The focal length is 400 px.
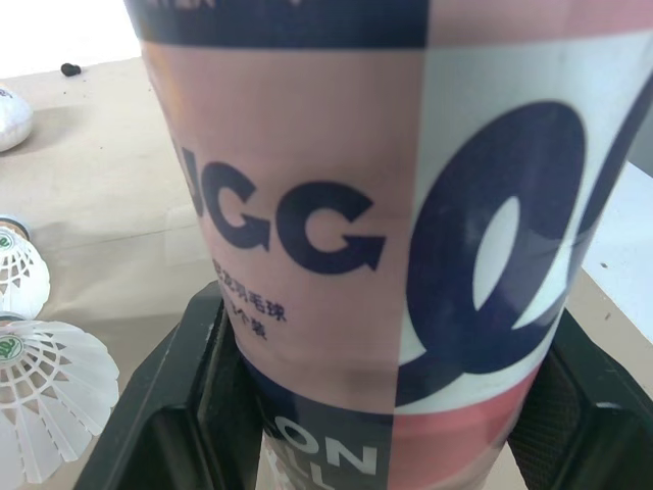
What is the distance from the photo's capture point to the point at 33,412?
0.481 ft

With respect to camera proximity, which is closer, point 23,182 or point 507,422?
point 507,422

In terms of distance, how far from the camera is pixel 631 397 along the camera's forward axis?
0.06 metres

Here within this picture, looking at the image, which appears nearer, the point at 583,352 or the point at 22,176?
the point at 583,352

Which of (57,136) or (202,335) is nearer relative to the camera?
(202,335)

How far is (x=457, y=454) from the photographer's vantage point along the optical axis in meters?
0.06

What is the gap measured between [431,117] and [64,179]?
0.35m

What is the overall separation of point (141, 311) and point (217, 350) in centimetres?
16.1

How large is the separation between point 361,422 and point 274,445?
0.080 ft

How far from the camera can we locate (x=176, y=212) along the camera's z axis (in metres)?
0.26

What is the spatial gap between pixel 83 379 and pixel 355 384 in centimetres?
15.0

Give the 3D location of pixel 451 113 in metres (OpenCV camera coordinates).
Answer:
(0.012, -0.013, 0.038)

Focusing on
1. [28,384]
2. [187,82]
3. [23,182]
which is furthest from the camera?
[23,182]

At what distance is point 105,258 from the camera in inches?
9.25

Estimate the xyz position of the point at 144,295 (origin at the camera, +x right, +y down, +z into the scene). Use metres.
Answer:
(-0.098, 0.025, 0.210)

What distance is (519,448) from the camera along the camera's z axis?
2.77 inches

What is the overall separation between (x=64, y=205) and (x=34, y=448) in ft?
0.62

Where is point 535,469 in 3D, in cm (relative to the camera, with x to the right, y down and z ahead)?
(3.5, 3.7, 6.7)

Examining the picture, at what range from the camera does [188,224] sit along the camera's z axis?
0.25 metres

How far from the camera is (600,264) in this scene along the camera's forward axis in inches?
7.85

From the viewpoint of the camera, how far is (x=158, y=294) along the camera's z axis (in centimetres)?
20.9

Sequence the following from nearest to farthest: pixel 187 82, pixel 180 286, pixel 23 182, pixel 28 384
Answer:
pixel 187 82 < pixel 28 384 < pixel 180 286 < pixel 23 182

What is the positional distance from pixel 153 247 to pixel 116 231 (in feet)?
0.12
